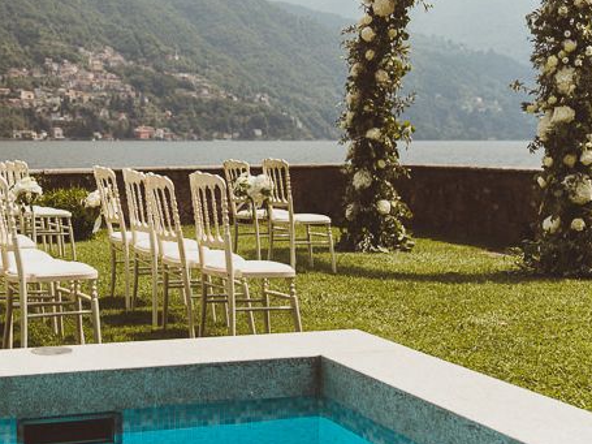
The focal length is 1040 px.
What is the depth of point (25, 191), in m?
7.09
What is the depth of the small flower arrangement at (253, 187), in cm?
804.7
